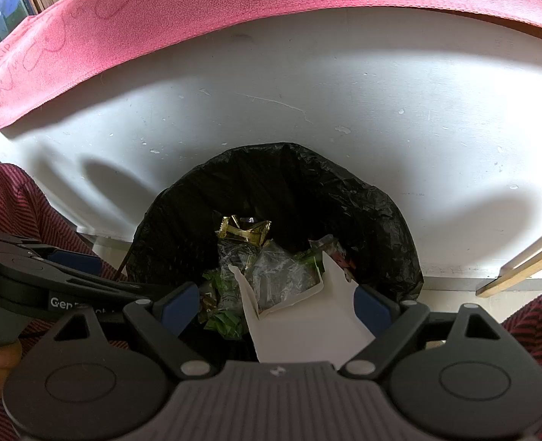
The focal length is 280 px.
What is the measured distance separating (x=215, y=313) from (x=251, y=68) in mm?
303

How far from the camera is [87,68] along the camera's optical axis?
0.186 meters

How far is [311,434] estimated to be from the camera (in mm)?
37

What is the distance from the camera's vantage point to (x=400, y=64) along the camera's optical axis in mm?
190

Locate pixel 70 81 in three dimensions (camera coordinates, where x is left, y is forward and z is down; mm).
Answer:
(196, 198, -134)

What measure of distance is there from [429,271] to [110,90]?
0.591 metres

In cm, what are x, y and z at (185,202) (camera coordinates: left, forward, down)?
(10.7, 34.3, -2.2)

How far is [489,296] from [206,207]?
58.9cm

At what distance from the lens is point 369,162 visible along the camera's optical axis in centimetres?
29.5

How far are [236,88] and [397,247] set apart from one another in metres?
0.214

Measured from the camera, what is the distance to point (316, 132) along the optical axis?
0.917 feet

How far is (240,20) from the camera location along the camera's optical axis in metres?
0.141

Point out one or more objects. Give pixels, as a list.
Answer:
- white card (304,325)

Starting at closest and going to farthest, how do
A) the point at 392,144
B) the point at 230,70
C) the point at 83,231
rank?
1. the point at 230,70
2. the point at 392,144
3. the point at 83,231

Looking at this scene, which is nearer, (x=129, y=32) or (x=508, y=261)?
(x=129, y=32)

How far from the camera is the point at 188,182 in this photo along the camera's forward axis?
0.333 metres

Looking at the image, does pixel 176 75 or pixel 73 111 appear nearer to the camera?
pixel 176 75

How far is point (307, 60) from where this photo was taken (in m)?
0.212
